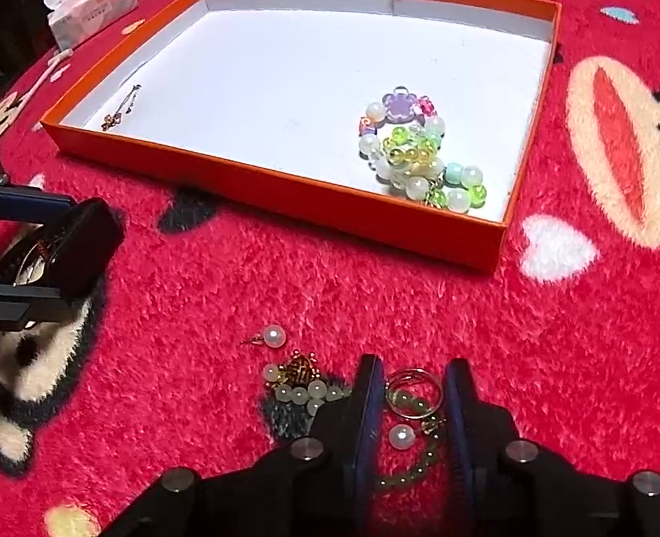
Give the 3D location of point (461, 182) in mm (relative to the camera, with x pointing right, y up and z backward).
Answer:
(52, 35, -160)

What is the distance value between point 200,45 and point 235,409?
0.900 ft

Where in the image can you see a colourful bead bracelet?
(416, 155)

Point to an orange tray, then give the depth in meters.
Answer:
(300, 193), 0.152 meters

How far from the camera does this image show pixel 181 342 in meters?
0.15

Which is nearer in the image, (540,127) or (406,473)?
(406,473)

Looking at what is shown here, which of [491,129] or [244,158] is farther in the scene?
[244,158]

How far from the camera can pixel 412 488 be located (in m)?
0.11

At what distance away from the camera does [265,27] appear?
0.915 ft

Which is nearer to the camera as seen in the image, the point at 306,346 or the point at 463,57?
the point at 306,346

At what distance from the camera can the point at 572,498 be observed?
0.192 feet

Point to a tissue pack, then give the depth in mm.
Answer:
(90, 7), 391 mm

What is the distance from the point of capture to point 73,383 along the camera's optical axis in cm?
15.1

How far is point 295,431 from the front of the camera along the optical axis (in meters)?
0.12

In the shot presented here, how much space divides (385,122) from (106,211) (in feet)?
0.45

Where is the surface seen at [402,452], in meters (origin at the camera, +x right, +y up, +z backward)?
(0.020, -0.055, -0.116)

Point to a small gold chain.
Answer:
[121, 111]

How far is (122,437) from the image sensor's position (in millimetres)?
134

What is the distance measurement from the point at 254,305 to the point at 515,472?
11.1 cm

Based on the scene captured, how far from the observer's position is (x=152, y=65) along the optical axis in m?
0.29

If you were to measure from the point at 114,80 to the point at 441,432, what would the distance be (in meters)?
0.32
